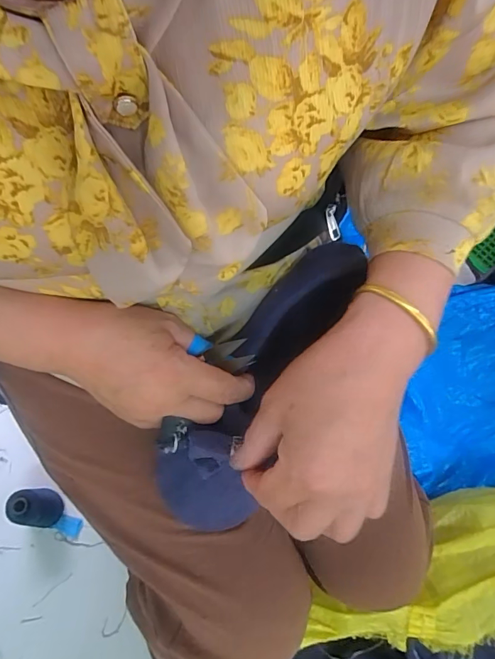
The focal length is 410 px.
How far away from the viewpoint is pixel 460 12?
196 millimetres

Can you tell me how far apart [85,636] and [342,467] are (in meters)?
0.70

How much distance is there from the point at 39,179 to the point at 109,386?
13.4 centimetres

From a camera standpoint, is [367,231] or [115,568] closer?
[367,231]

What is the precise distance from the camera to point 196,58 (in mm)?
182

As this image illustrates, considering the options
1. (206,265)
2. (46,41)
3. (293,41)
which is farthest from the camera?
(206,265)

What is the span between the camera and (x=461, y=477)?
2.173 feet

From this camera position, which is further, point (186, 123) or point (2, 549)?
point (2, 549)

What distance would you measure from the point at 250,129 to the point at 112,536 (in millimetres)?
299

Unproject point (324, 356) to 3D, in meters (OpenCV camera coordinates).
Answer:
(0.043, 0.015, 0.229)

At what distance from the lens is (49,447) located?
340 mm

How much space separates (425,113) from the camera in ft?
0.83

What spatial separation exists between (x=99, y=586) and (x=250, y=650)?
525 mm

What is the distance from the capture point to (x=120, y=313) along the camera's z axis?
0.898 ft

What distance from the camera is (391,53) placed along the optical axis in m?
0.20

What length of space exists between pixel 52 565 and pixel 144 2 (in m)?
0.82

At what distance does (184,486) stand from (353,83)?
0.27 m

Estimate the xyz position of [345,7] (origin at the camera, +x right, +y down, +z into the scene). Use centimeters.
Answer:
(4.3, -14.3, 18.2)

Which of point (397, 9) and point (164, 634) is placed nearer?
point (397, 9)

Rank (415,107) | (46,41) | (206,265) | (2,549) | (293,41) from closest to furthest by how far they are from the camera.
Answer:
(46,41)
(293,41)
(206,265)
(415,107)
(2,549)

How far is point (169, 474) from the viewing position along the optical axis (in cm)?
30.4

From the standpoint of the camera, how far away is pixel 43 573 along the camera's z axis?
0.70m

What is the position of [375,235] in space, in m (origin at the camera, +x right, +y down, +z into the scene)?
(0.084, -0.062, 0.270)
